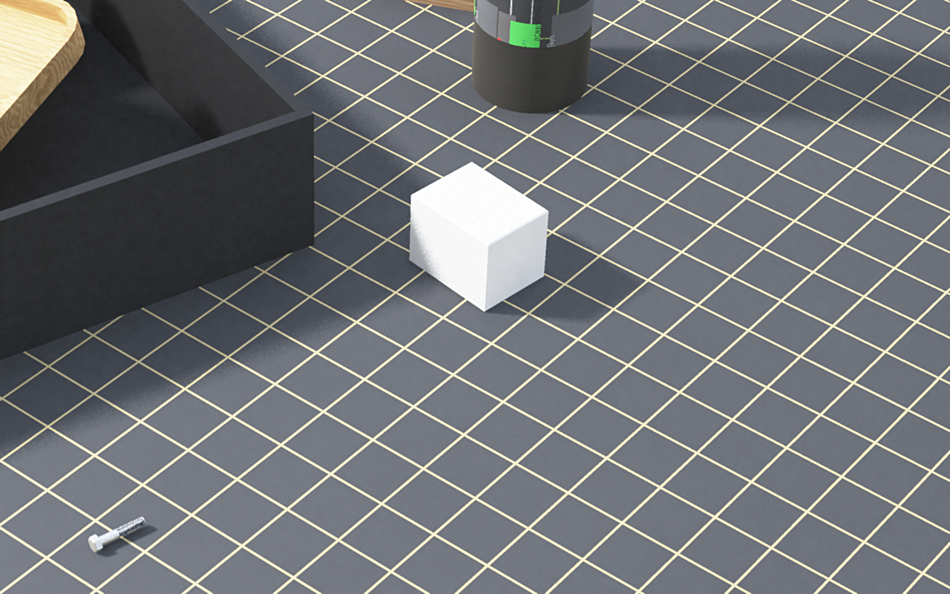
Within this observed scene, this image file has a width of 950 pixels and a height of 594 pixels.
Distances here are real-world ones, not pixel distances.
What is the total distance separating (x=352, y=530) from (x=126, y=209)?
18.1 cm

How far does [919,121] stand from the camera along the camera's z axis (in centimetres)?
127.2

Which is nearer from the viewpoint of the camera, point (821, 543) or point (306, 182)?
point (821, 543)

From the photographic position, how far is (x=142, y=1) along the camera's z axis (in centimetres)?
123.7

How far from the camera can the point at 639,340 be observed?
3.705ft

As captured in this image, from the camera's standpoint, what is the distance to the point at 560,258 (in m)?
1.173

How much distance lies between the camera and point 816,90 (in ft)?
4.230

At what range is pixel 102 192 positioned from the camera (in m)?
1.081

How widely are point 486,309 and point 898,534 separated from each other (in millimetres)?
219

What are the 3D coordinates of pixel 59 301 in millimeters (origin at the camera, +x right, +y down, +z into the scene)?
(-183, 2, 1102)

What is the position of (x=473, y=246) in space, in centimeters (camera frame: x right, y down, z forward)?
(-0.1, -2.3, 112.4)

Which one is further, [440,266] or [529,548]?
[440,266]

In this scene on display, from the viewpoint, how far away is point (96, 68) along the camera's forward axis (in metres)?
1.274

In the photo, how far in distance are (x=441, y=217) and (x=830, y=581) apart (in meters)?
0.249

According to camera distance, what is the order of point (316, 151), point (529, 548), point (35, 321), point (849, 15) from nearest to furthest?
point (529, 548), point (35, 321), point (316, 151), point (849, 15)

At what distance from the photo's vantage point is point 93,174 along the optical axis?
120.4 centimetres

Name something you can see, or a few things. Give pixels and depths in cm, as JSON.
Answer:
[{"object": "block", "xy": [478, 236], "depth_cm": 112.0}]

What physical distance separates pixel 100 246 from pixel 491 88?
9.98 inches
